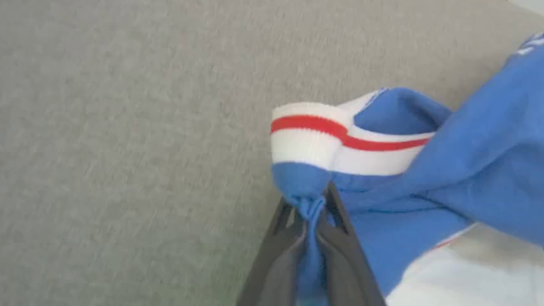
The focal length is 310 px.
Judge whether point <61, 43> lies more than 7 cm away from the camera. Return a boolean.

True

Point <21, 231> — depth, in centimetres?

12.9 cm.

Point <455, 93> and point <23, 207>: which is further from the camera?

Point <455, 93>.

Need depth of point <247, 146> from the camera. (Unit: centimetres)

15.8 cm.

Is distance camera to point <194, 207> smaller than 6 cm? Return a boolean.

False

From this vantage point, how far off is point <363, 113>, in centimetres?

15.0 cm.

